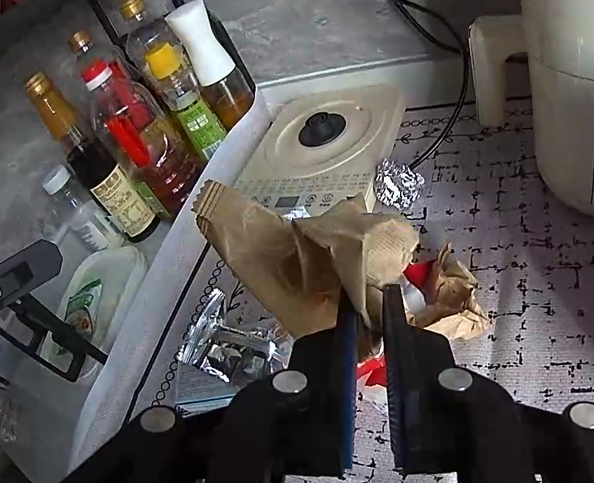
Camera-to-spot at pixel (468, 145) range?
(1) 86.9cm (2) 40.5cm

2

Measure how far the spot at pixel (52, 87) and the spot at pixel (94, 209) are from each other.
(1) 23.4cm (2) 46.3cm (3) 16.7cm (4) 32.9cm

3

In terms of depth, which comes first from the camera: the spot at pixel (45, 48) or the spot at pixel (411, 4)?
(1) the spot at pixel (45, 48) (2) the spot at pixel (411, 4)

2

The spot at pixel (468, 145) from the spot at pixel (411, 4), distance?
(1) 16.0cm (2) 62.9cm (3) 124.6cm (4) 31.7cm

1

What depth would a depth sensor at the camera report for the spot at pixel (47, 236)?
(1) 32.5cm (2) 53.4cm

2

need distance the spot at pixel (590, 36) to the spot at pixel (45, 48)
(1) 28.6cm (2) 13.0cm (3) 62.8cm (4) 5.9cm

3

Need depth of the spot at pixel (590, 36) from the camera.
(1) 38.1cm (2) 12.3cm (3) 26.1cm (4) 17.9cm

4

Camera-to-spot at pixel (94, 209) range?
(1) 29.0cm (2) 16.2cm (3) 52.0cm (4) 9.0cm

3

